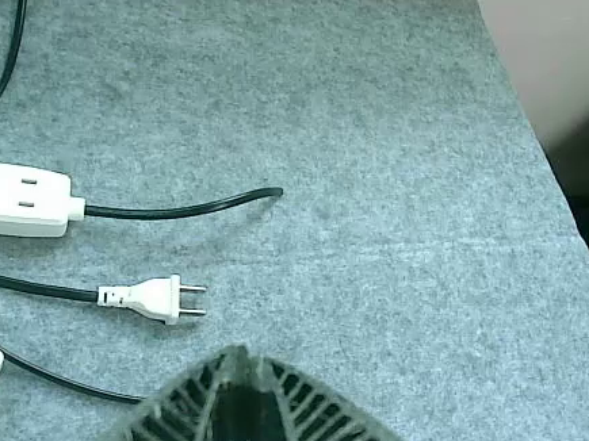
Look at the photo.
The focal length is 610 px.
### Say the depth of the loose plug seen at 149,300. Measure in metres.
0.302

### Tell me: the surface at 581,186 or the white outlet seen at 7,198, which is nearer the camera?
white outlet seen at 7,198

### camera distance: the surface at 335,206 less than the surface at 48,267? Answer yes or no.
No.

